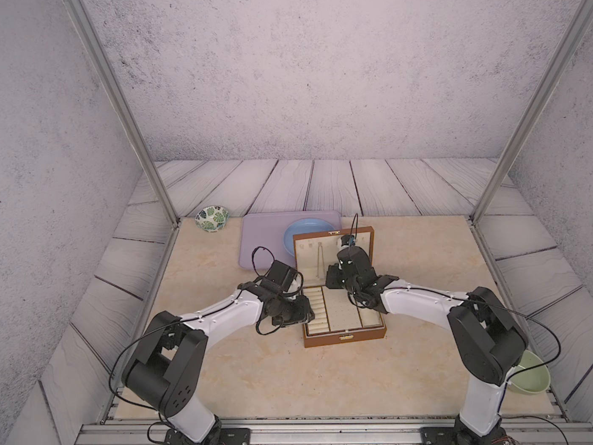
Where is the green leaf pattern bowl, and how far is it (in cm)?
(213, 218), 121.9 cm
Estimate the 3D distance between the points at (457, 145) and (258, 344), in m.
0.880
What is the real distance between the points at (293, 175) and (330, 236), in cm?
33.9
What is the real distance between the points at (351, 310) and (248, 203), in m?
0.582
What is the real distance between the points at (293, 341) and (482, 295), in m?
0.547
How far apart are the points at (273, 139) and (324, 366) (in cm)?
70.2
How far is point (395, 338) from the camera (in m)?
0.923
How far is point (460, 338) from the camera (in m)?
0.509
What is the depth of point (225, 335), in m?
0.576
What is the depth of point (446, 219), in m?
1.244
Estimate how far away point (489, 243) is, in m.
1.204
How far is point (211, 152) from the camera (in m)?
1.058
